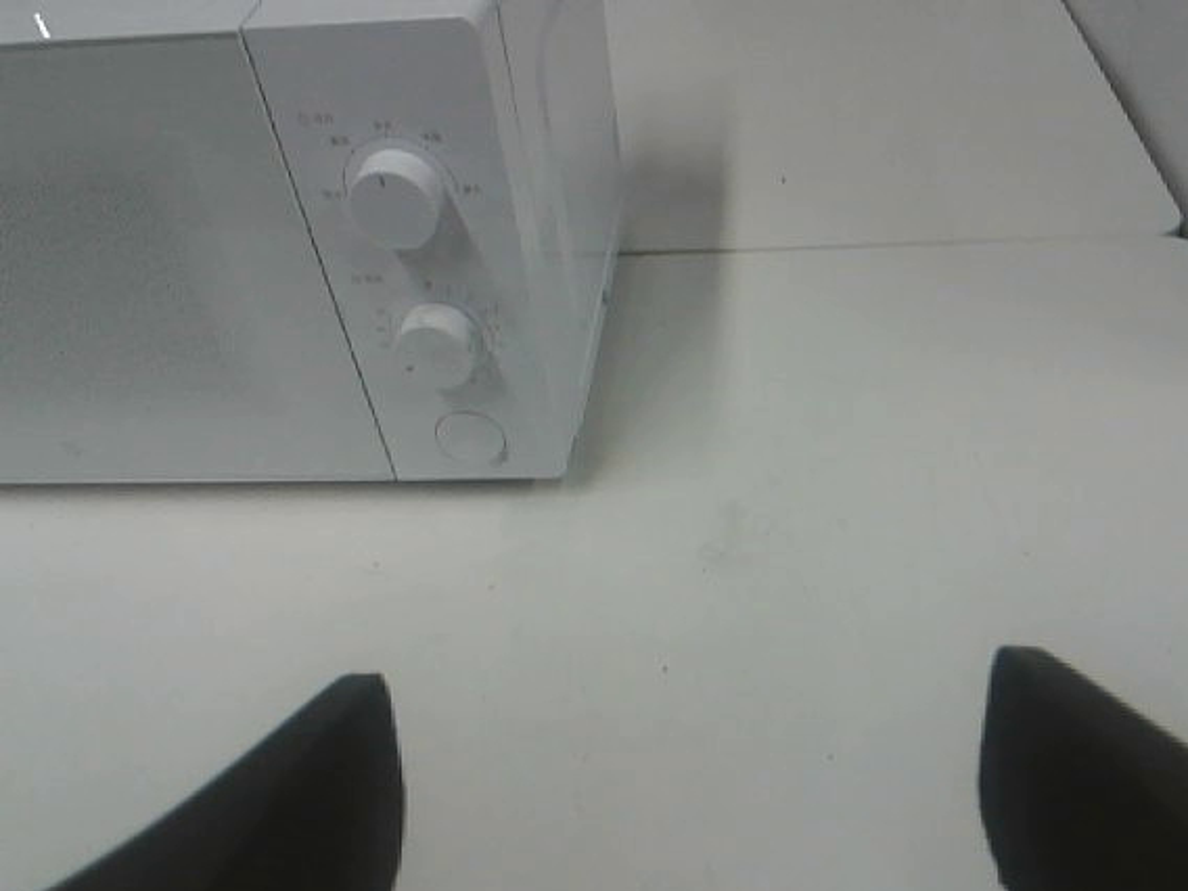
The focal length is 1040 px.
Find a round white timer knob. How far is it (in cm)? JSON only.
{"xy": [398, 189], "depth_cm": 42.3}
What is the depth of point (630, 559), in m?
0.53
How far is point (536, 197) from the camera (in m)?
0.48
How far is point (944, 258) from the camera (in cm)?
73.2
